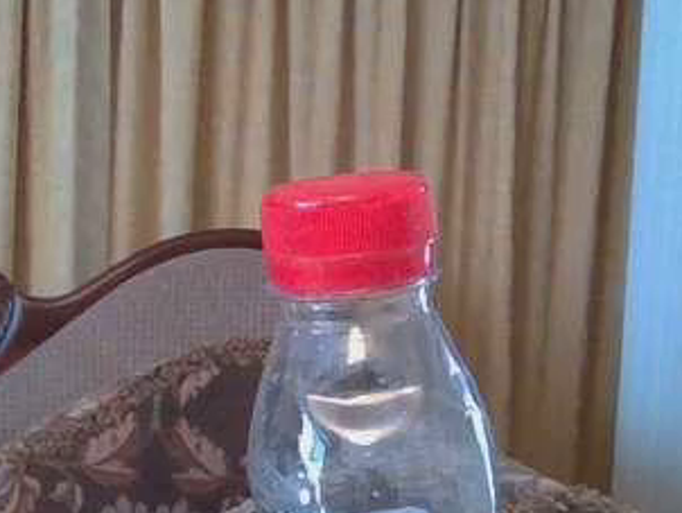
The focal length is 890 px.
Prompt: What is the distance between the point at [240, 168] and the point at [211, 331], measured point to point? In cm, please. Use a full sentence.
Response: The distance separating the point at [240, 168] and the point at [211, 331] is roughly 78.7 cm.

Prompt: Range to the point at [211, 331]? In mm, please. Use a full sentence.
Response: Measured from the camera, the point at [211, 331] is 1806 mm away.

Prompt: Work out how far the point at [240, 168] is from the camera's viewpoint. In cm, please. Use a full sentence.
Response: The camera is separated from the point at [240, 168] by 248.5 cm.

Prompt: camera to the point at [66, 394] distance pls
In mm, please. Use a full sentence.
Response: The estimated depth of the point at [66, 394] from the camera is 1730 mm.

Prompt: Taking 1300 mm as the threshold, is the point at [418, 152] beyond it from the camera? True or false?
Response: True

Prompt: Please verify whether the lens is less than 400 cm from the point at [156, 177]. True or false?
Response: True

